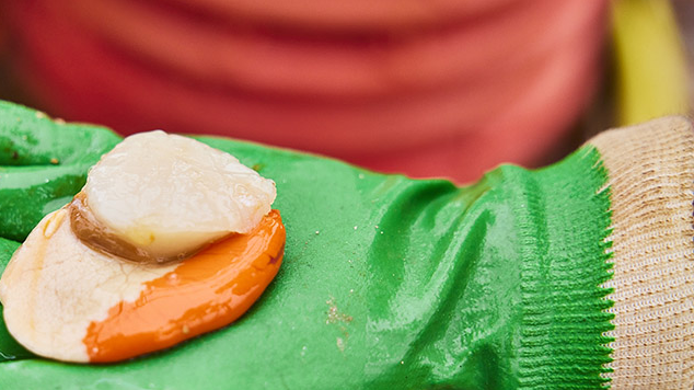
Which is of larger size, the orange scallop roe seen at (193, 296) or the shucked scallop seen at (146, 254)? the shucked scallop
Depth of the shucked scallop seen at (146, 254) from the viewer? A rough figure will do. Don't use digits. twelve inches
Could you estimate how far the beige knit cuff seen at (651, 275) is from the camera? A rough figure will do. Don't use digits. twelve inches
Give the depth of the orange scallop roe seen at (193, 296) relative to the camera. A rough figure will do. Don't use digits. eleven inches
